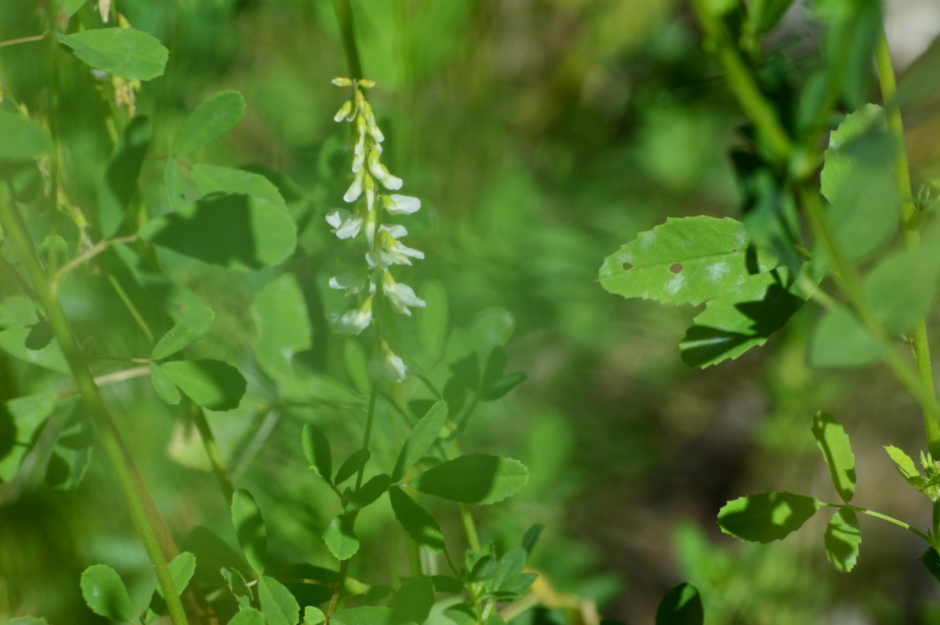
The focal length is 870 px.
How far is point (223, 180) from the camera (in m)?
0.140
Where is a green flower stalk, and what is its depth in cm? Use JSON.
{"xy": [371, 233], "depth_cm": 12.0}
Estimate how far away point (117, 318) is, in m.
0.167
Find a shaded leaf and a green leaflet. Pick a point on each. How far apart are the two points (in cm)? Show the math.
Shaded leaf: pixel (474, 480), depth ≈ 13.1 cm
Green leaflet: pixel (685, 261), depth ≈ 13.4 cm
Difference in the image plane ≈ 4.6 cm
Depth difference = 13.4 − 13.1 = 0.3 cm
Straight-line distance = √(difference in the image plane² + depth difference²) = √(4.6² + 0.3²) = 4.6 cm
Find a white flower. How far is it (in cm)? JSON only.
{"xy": [391, 248], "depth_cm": 12.4}
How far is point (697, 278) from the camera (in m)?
0.132
